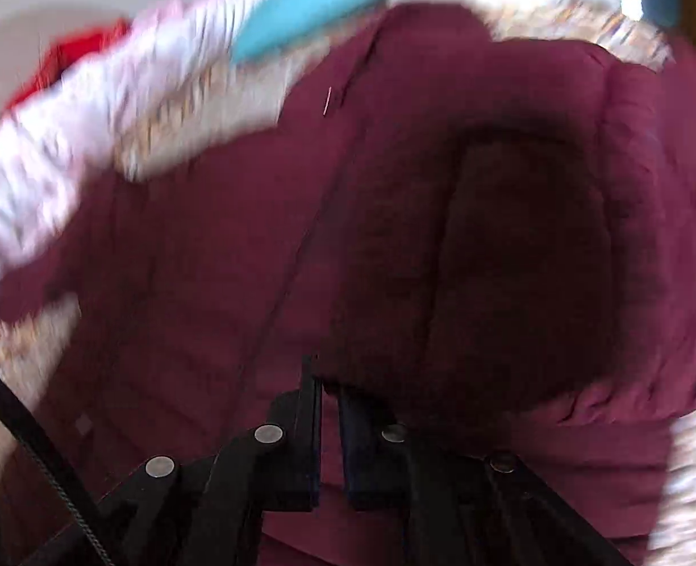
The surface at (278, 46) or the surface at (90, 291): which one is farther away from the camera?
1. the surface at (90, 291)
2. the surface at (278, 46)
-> 2.
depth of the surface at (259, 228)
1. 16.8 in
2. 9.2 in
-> 2.
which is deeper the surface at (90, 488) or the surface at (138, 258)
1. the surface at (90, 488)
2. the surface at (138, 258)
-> 2.
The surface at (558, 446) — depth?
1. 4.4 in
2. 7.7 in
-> 1.
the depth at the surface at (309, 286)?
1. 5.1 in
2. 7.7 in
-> 2.
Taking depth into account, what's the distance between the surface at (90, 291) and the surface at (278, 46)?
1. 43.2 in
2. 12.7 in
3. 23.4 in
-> 3.
